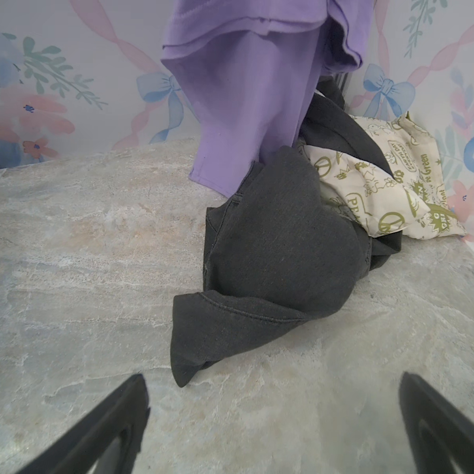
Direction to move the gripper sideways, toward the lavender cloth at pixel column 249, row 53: left.
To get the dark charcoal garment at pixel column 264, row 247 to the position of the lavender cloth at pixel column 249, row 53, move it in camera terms 1.3 cm left, 17.1 cm up and 3.2 cm back.
